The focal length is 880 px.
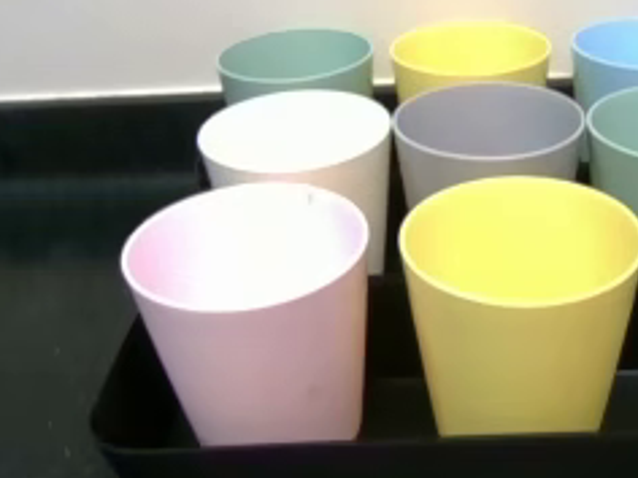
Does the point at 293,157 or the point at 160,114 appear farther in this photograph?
the point at 160,114

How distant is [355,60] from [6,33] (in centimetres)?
20.2

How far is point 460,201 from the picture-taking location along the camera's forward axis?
0.293 m

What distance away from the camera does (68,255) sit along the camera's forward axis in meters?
0.470

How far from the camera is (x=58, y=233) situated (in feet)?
1.614

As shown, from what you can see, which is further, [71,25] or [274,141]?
[71,25]

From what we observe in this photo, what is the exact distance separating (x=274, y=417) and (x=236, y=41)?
297 millimetres

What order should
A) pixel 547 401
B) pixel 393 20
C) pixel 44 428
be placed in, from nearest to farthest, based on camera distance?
1. pixel 547 401
2. pixel 44 428
3. pixel 393 20

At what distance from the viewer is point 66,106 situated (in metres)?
0.533

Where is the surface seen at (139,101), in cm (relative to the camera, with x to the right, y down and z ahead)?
(-10.1, -7.9, 52.9)

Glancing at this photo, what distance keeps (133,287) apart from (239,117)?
0.507 ft

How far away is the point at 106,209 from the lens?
0.512m

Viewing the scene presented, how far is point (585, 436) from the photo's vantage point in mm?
249

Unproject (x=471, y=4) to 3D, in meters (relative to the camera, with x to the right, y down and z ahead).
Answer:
(0.087, -0.132, 0.493)

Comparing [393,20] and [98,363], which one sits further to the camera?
[393,20]

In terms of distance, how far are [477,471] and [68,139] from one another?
36.2cm

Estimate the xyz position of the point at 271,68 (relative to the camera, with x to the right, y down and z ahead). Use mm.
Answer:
(-24, -93, 495)

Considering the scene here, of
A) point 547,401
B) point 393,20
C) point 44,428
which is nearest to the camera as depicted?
point 547,401

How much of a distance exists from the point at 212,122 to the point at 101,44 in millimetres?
169

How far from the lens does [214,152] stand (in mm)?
381

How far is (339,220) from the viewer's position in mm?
299

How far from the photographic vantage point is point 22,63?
1.777 feet

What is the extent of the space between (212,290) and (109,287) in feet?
0.471
